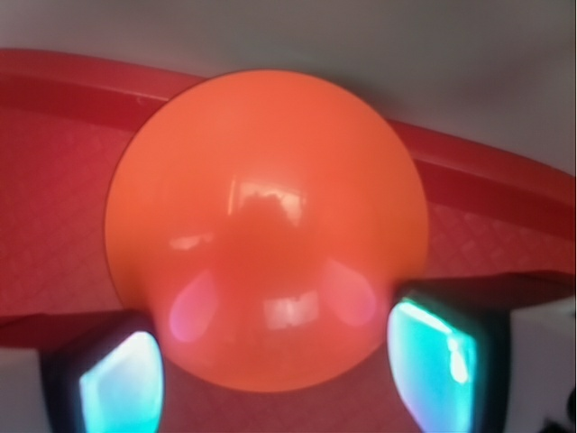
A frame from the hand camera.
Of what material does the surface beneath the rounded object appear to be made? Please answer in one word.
Plastic
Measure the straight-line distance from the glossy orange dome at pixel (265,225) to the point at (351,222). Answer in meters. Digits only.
0.017
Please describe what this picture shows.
A glossy, rounded orange object rests on a textured red surface with a raised rim, between two gripper fingers that have glowing bluish-green tips.
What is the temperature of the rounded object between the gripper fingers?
The photo cannot show that.
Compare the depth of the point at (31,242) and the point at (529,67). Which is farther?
point at (31,242)
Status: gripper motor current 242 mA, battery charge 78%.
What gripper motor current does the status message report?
The reported gripper motor current is 242 mA.
